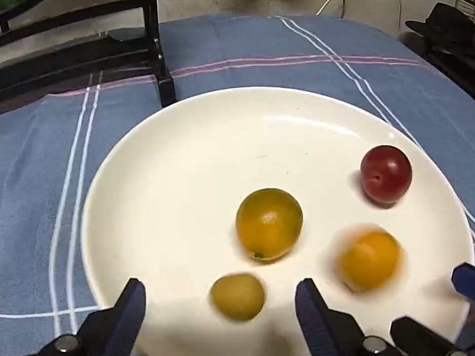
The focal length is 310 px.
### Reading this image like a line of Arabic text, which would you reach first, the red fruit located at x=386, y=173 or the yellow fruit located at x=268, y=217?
the red fruit

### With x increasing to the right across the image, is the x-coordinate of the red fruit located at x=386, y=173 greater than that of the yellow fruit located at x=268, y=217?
yes

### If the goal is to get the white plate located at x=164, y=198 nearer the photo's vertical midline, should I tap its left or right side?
left

